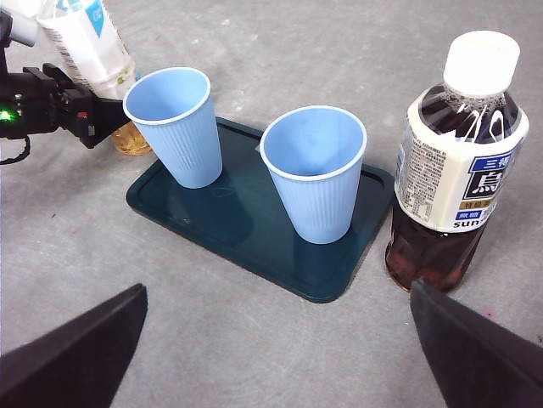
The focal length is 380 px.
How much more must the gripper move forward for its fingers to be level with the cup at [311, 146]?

Close to 23.4 centimeters.

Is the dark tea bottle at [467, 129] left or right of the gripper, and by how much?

For the dark tea bottle: 9.3 centimeters right.

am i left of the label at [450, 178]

yes

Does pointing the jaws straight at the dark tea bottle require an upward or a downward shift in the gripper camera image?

The gripper should go up.

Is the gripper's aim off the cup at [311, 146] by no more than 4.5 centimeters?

yes

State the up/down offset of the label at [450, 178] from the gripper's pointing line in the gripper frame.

The label at [450, 178] is 0.9 centimeters up.

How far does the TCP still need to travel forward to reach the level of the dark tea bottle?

8.8 centimeters more.

